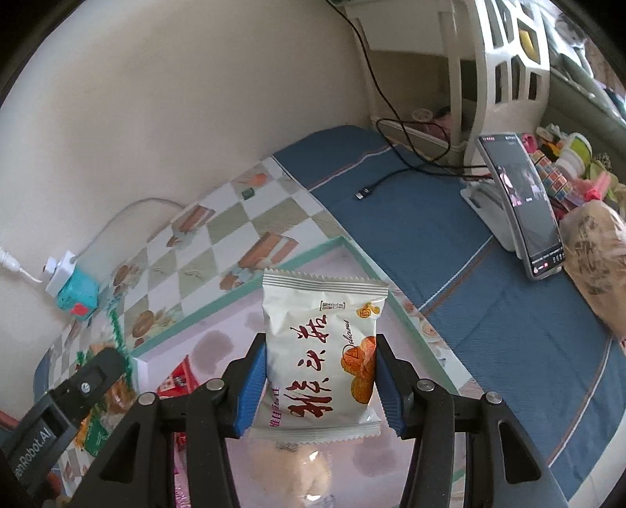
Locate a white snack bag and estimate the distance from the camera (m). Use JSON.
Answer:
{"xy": [321, 351], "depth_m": 0.104}

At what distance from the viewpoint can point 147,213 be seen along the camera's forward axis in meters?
0.366

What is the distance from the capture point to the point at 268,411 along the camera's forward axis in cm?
10.1

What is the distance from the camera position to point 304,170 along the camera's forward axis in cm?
35.8

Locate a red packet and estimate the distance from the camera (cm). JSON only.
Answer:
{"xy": [178, 378], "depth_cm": 17.0}

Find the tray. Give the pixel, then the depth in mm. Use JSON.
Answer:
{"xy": [250, 290], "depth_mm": 231}

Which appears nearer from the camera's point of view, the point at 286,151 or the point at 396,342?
the point at 396,342

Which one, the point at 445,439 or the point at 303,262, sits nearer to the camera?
the point at 445,439

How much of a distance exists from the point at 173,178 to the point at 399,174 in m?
0.382

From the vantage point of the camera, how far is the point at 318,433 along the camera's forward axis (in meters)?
0.096

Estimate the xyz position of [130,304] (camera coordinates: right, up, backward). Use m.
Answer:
(-0.304, -0.048, -0.306)

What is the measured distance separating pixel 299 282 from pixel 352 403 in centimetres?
6.3

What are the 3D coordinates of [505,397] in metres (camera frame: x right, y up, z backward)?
(0.157, -0.102, -0.134)

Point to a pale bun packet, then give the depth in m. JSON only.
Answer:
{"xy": [289, 467], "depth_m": 0.114}

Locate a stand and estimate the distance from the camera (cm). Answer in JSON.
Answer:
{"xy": [491, 211], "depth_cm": 22.5}

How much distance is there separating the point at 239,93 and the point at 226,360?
414 mm

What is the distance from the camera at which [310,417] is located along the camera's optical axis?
3.78 inches

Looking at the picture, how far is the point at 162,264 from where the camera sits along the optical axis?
0.331 m

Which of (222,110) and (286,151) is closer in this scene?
(222,110)

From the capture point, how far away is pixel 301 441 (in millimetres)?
96

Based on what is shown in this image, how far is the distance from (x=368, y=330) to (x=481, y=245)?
0.645 feet

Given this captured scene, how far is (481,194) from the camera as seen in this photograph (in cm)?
24.1
